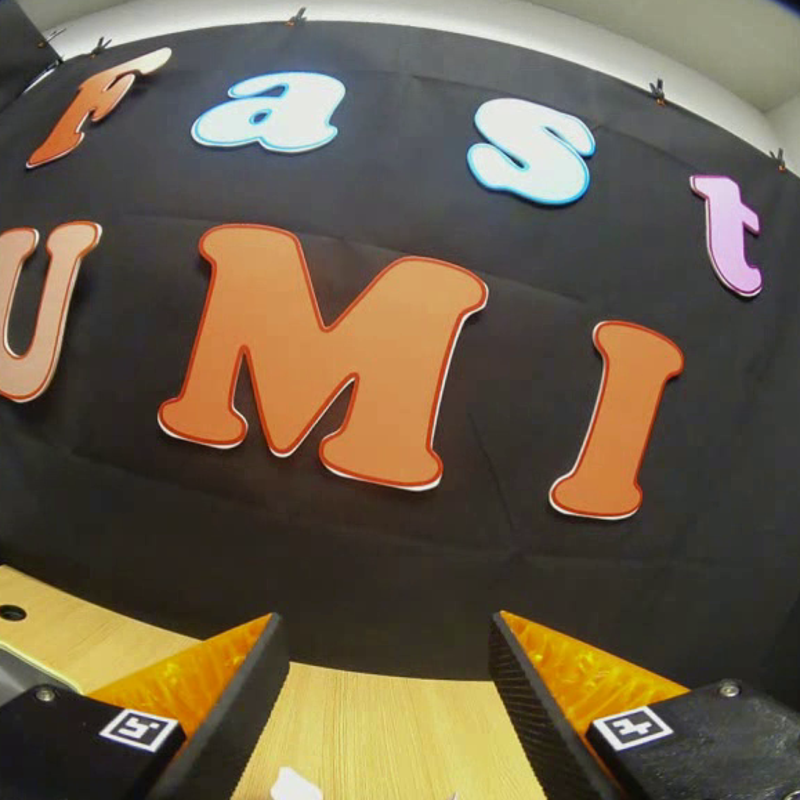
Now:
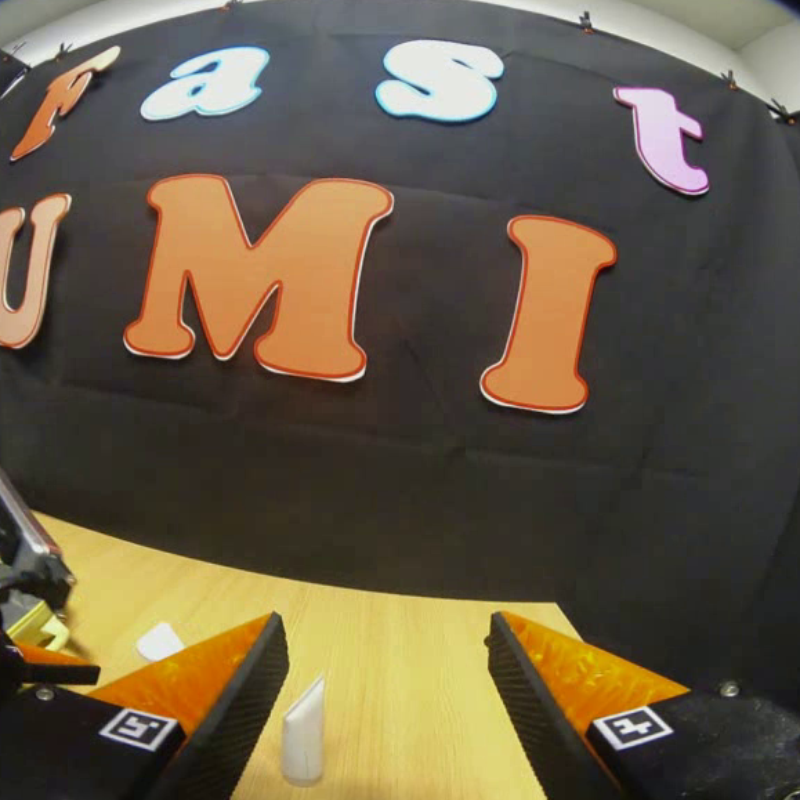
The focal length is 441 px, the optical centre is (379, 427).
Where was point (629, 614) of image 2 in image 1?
hidden
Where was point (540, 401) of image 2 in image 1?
[600, 509]
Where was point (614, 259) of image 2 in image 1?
[681, 367]
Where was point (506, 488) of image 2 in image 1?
[555, 588]
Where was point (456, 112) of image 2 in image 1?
[551, 193]
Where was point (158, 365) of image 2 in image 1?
[198, 451]
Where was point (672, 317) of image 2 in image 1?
[719, 422]
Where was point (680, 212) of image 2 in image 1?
[736, 314]
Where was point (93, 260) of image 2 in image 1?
[121, 309]
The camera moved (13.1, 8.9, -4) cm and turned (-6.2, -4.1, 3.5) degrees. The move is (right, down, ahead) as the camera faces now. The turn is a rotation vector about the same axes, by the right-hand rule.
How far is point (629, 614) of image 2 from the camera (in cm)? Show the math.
In image 1: hidden, so can't triangulate
Depth ~ 68.2 cm
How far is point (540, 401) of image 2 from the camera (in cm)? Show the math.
In image 1: (600, 509)
Lens distortion: too large to triangulate
Depth ~ 57.8 cm
